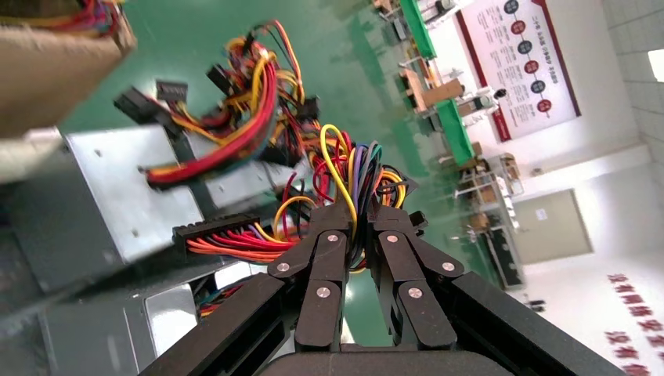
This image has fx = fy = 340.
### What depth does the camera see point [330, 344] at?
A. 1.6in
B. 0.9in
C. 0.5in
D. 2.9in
D

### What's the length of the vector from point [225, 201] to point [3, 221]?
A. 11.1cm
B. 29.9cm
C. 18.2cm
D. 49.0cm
C

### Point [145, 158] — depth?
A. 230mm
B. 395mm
A

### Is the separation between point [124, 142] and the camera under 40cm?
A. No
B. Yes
B

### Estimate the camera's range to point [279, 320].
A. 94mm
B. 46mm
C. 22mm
A

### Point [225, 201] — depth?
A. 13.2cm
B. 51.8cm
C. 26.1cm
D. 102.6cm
C

